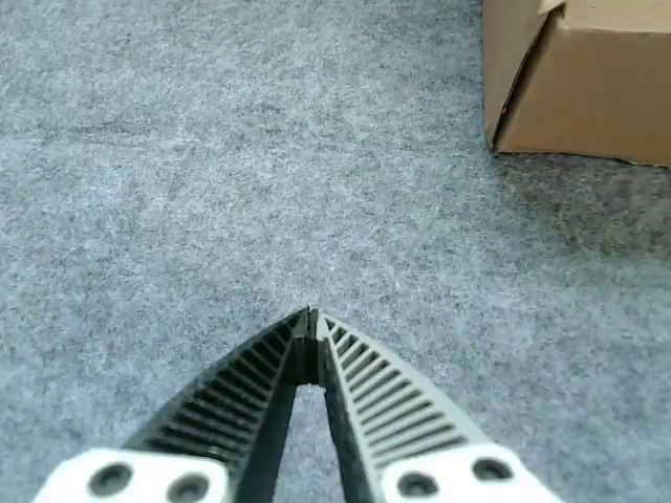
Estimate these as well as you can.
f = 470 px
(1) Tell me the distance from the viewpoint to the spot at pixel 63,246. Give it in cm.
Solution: 17.4
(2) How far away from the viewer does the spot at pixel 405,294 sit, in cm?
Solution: 15.8
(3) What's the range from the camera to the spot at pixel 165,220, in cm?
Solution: 17.5
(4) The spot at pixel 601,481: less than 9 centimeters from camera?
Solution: No.
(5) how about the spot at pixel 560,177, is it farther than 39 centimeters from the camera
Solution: No.
